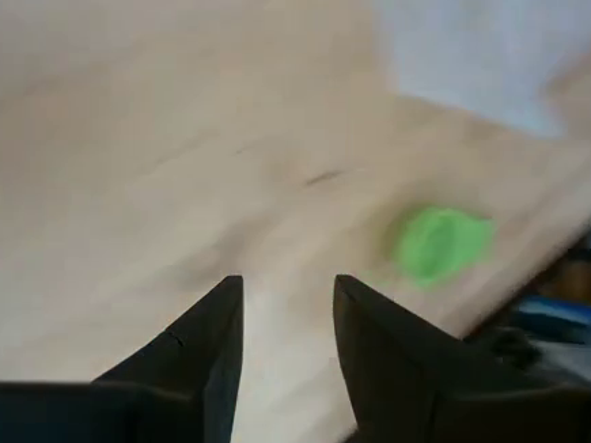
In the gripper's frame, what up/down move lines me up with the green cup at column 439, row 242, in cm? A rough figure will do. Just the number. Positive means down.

7

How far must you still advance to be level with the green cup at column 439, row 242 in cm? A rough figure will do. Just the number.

20

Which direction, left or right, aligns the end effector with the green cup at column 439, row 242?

right

